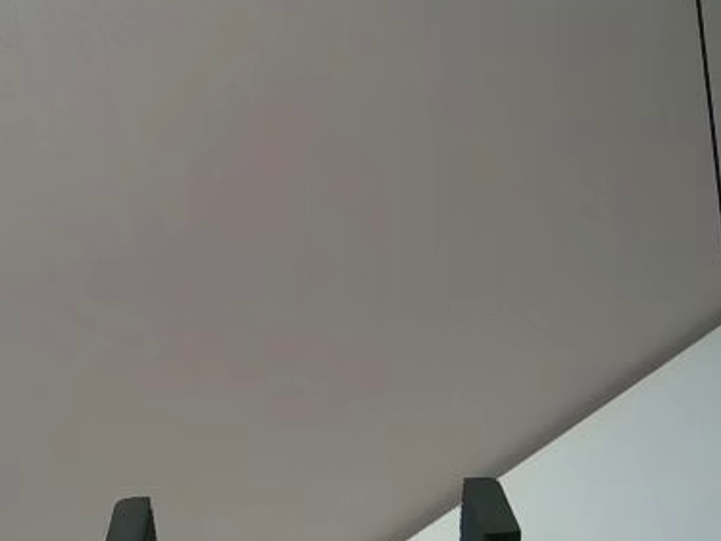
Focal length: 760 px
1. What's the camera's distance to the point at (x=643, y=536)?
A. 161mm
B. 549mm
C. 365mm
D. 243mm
C.
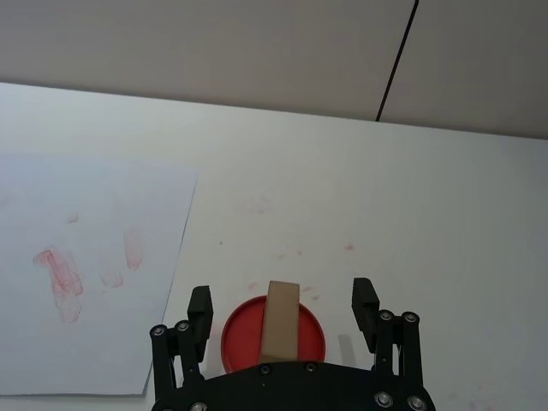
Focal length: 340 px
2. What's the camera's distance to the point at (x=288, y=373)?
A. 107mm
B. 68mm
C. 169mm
A.
